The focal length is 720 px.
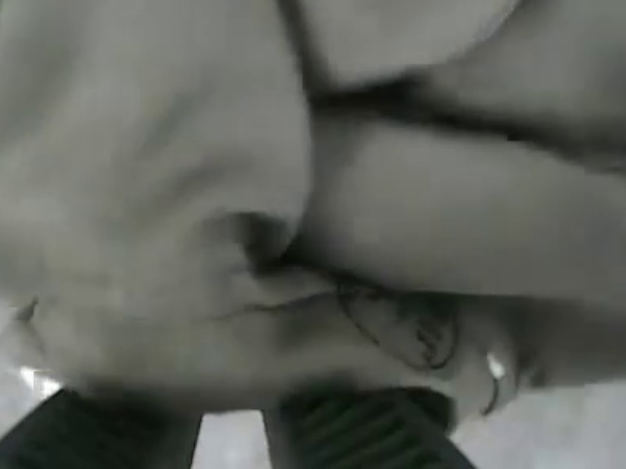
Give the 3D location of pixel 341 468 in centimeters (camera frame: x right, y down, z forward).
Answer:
(0.4, 2.9, 9.3)

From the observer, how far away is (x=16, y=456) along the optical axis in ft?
0.29

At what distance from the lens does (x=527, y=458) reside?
17.4 cm

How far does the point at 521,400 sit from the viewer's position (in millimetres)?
167

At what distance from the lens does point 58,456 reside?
90mm

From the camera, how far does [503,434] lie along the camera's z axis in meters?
0.17

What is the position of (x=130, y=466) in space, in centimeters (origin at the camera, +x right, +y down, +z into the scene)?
(-2.3, 2.9, 9.1)

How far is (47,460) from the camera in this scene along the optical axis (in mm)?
89

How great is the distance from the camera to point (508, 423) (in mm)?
169

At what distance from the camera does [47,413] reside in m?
0.10

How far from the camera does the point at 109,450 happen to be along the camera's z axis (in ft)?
0.30
